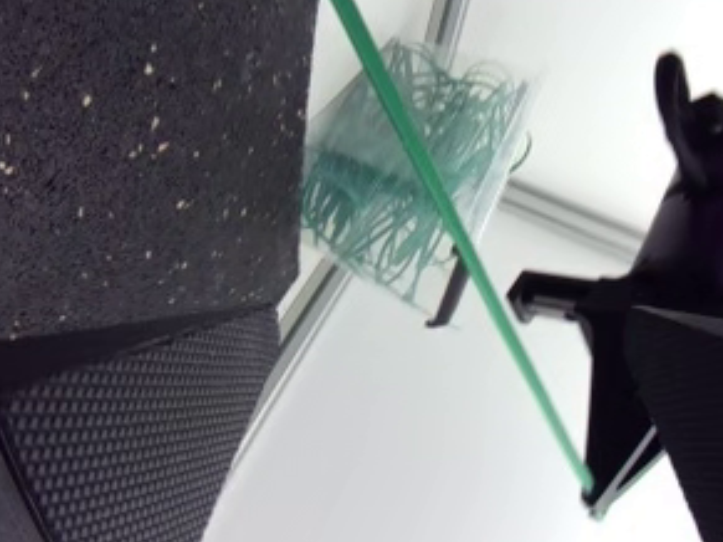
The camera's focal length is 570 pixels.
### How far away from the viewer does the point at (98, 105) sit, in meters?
0.22 m

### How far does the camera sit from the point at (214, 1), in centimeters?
26 cm

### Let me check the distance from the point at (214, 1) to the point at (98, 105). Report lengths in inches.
3 in

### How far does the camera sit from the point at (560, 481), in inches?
25 in

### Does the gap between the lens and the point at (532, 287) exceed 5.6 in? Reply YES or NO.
YES

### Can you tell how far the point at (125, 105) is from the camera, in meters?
0.24 m

